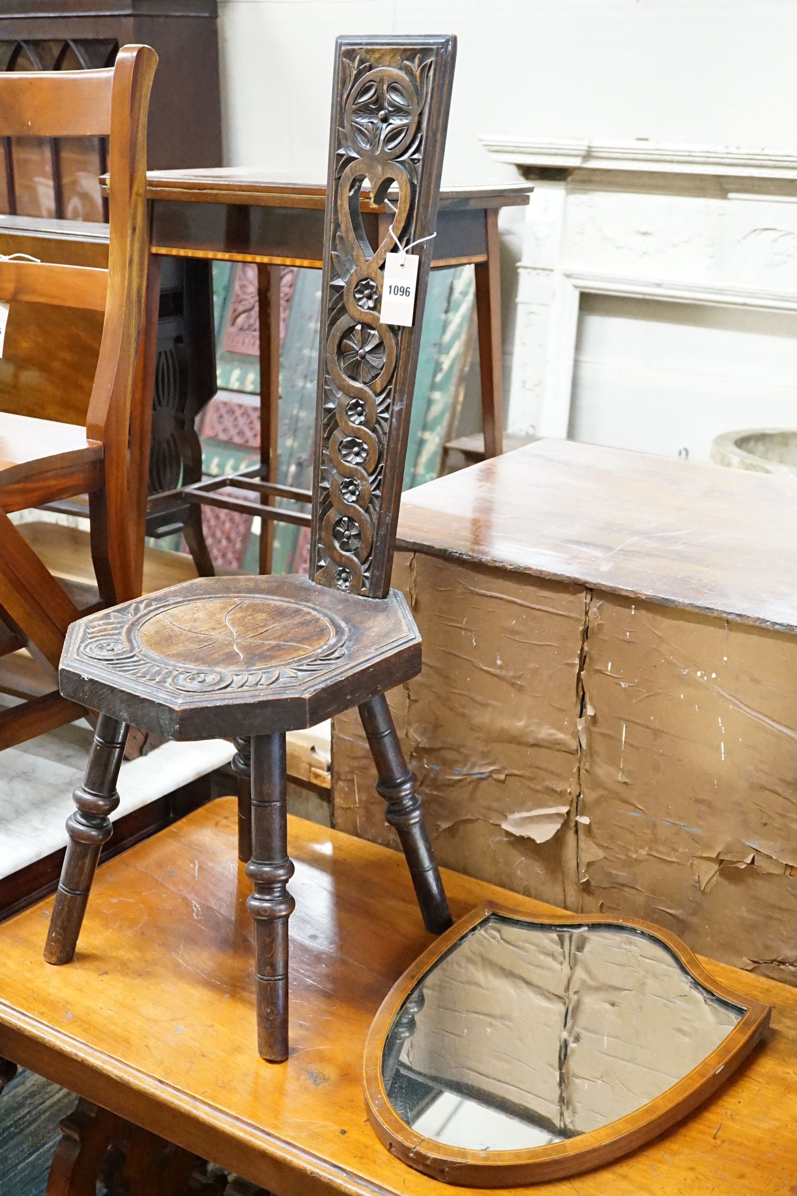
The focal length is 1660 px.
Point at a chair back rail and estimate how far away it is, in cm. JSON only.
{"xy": [353, 294], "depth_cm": 164.0}
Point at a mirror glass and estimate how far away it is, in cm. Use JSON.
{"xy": [544, 1032], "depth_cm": 161.2}
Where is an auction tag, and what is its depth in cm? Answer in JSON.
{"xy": [399, 290], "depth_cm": 159.7}
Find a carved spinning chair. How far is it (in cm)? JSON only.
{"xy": [353, 554], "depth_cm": 168.4}
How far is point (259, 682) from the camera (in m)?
1.454
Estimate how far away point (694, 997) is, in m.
1.622
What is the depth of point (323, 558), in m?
1.704
